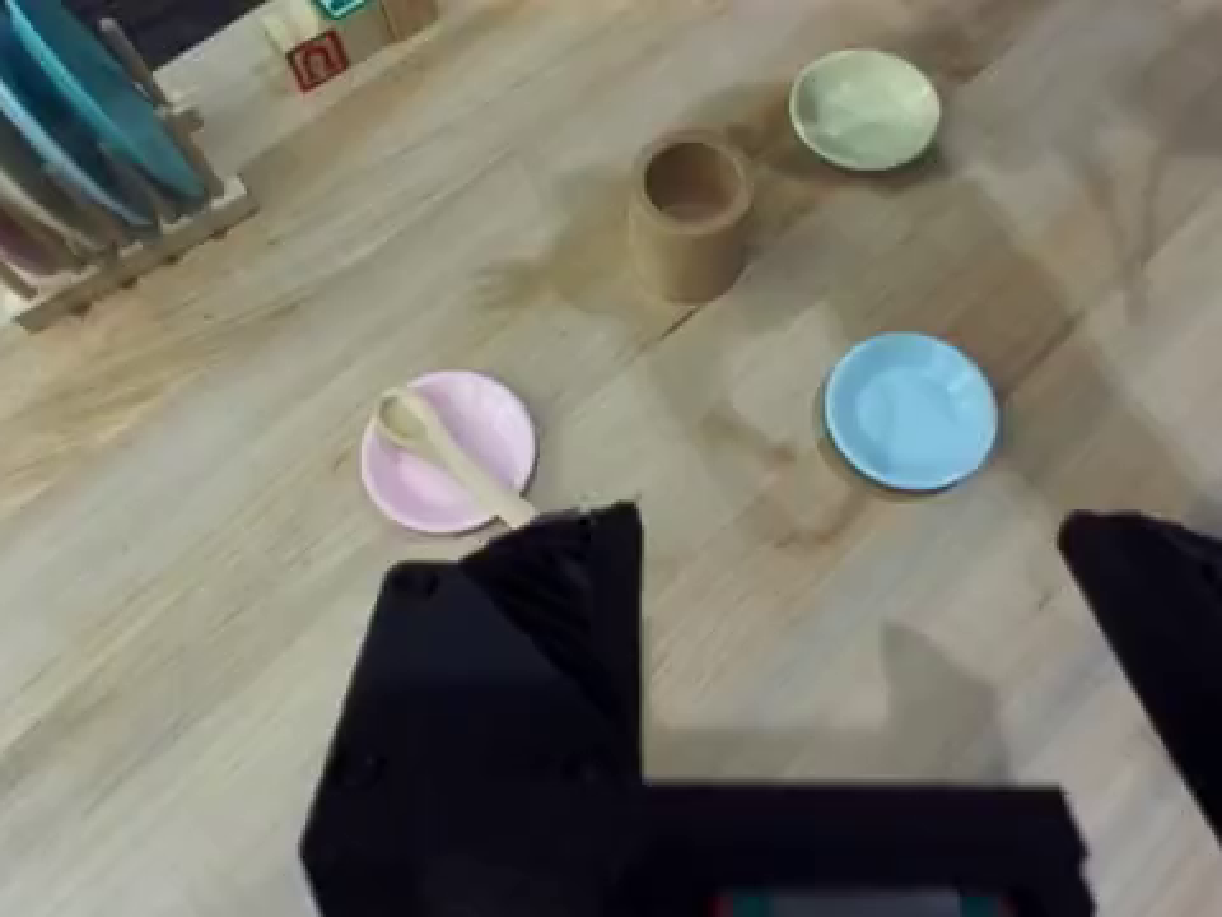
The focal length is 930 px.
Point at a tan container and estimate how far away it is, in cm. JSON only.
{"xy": [693, 182], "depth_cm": 43.9}
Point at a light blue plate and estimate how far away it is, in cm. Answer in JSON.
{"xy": [910, 390], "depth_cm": 44.0}
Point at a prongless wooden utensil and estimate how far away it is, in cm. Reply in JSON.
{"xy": [406, 416], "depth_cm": 42.4}
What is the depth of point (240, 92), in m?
0.510
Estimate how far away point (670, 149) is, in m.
0.428
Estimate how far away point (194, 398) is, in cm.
44.4
